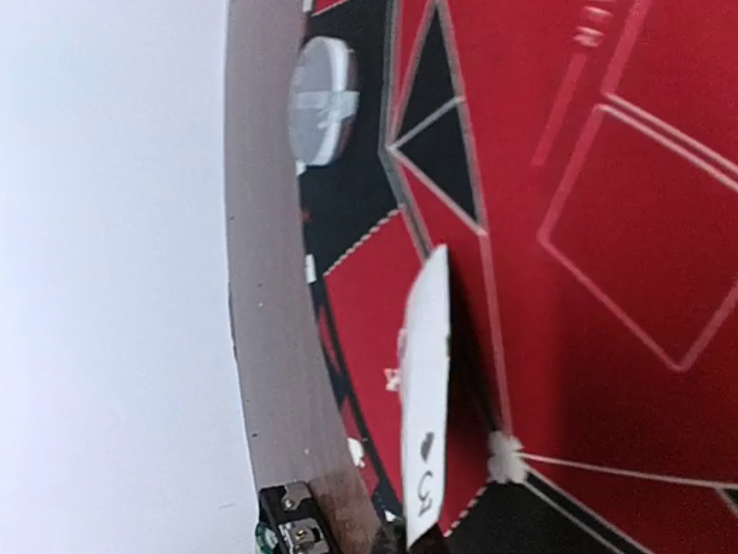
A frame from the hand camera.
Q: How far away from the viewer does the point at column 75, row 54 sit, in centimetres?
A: 41.7cm, roughly.
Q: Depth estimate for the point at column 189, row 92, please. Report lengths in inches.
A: Depth: 18.6in.
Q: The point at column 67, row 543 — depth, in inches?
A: Maybe 15.2in.
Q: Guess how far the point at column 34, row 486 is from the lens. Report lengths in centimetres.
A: That's 37.9cm.
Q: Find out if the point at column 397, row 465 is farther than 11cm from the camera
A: yes
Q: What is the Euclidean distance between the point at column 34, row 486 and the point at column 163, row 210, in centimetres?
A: I get 32.1cm.
